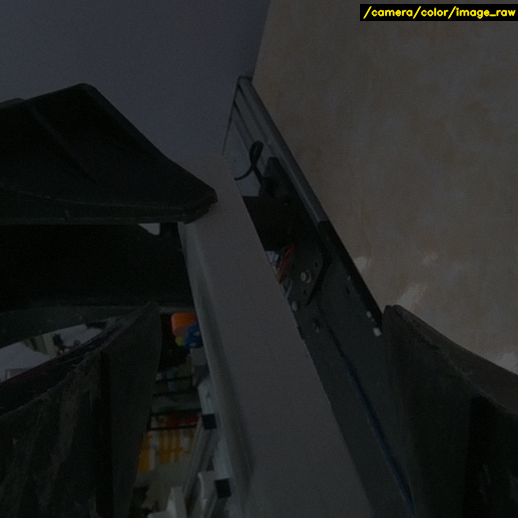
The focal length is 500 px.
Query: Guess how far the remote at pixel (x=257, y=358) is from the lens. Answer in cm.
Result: roughly 11.2 centimeters
